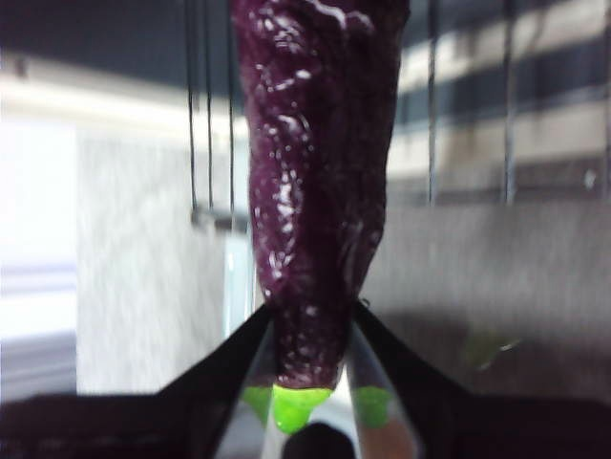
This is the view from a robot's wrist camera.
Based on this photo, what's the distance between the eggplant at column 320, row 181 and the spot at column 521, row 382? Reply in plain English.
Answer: The 3D distance between the eggplant at column 320, row 181 and the spot at column 521, row 382 comes to 15.3 centimeters.
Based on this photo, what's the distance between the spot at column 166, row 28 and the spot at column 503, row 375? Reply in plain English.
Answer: The 3D distance between the spot at column 166, row 28 and the spot at column 503, row 375 comes to 24.2 centimeters.
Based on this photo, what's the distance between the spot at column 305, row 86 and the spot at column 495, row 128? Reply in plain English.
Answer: The 3D distance between the spot at column 305, row 86 and the spot at column 495, row 128 comes to 14.2 centimeters.
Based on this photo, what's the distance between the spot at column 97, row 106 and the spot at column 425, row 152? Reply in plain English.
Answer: The 3D distance between the spot at column 97, row 106 and the spot at column 425, row 152 comes to 17.1 centimeters.
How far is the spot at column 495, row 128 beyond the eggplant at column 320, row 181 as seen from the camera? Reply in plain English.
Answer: Compared with the eggplant at column 320, row 181, the spot at column 495, row 128 is farther from the lens by 10.4 centimeters.
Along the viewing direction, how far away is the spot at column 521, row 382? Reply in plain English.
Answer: The estimated depth of the spot at column 521, row 382 from the camera is 19.1 centimeters.
